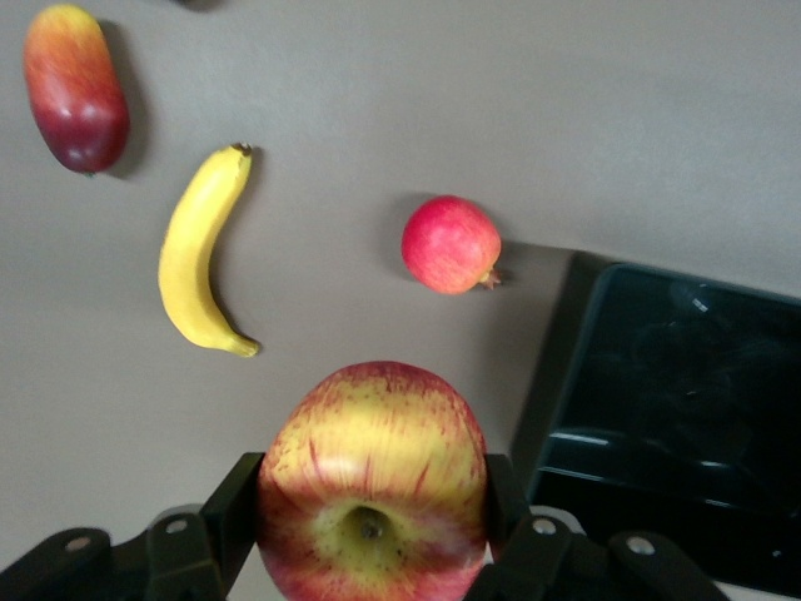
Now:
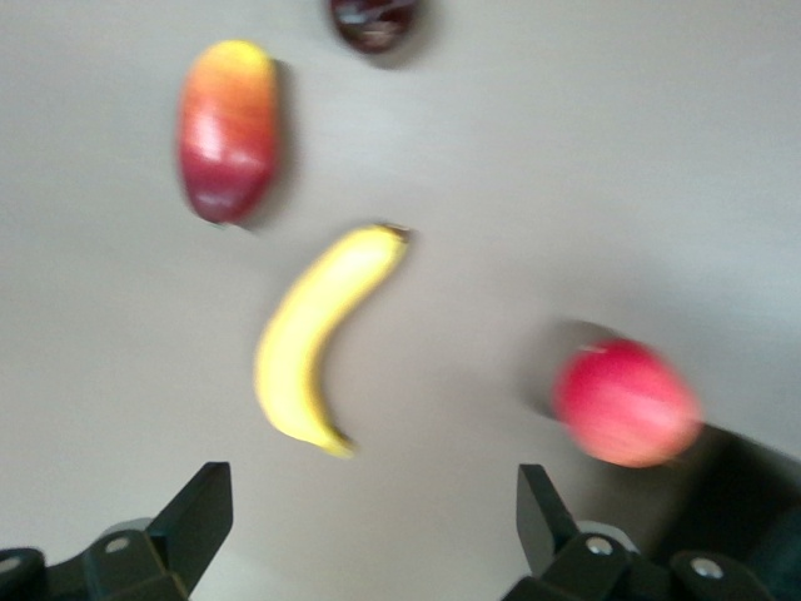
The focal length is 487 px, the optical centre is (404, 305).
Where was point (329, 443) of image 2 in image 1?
[235, 346]
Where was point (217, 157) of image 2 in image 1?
[70, 112]
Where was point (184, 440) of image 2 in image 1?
[117, 378]
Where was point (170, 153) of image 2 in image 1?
[32, 123]
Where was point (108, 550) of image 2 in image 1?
on the gripper
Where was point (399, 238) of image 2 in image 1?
[246, 154]
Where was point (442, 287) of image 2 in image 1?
[295, 190]
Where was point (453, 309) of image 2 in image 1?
[309, 207]
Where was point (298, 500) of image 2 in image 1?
[228, 404]
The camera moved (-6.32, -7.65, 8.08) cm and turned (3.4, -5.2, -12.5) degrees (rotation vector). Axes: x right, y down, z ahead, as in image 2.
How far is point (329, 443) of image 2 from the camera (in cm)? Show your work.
Same point in image 1: (235, 346)
Lens distortion: small
Corrected for the turn = (235, 346) rotated by (-3.4, 5.2, 12.5) degrees = (274, 341)
Disparity in y = 341 − 443 = -102 px
Pixels from centre = 341 − 305 = 36 px
Depth = (focal length × move down − pixels from centre × move ahead) / disparity = (487 × (-7.65) − 36 × 8.08) / (-102) = (-3725.55 − 290.88) / (-102) = -4016.43 / (-102) = 39.4 cm
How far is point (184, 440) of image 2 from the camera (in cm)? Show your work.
Same point in image 1: (117, 378)
Lens distortion: small
Corrected for the turn = (117, 378) rotated by (-3.4, 5.2, 12.5) degrees = (160, 347)
Disparity in y = 347 − 440 = -93 px
Pixels from centre = 347 − 305 = 42 px
Depth = (focal length × move down − pixels from centre × move ahead) / disparity = (487 × (-7.65) − 42 × 8.08) / (-93) = (-3725.55 − 339.36) / (-93) = -4064.91 / (-93) = 43.7 cm
